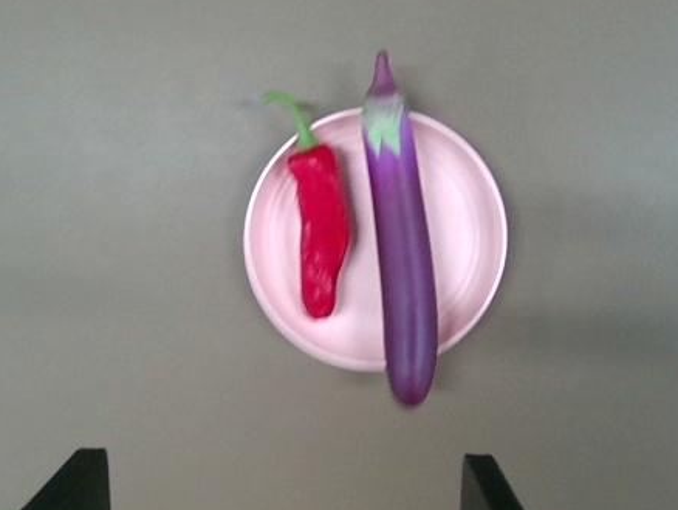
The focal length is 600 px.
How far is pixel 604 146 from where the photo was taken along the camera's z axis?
462 millimetres

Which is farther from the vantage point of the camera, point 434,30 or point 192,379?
point 192,379

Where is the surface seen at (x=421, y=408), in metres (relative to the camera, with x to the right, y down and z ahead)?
(0.068, 0.127, 0.497)

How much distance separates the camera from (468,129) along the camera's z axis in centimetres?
46.7

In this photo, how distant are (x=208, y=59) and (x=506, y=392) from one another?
35.9 cm

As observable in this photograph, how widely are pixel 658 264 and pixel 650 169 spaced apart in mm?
73

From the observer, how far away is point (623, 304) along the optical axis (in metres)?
0.475

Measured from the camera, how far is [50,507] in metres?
0.117

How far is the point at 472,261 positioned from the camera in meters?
0.469

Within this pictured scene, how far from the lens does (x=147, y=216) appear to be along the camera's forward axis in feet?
1.610

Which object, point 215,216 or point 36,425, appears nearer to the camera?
point 215,216

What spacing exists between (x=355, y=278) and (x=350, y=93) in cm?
14.5

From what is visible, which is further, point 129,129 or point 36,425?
point 36,425

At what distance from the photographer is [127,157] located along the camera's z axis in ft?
1.593

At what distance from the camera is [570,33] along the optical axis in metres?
0.453

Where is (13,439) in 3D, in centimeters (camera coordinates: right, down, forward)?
(-29.1, 16.5, 52.3)

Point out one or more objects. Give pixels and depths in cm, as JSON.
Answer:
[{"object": "purple eggplant", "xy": [403, 255], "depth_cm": 42.1}, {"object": "red chili pepper", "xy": [322, 231], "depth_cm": 44.3}, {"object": "pale pink plate", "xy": [468, 241], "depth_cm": 46.8}]

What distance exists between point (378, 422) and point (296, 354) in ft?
0.293
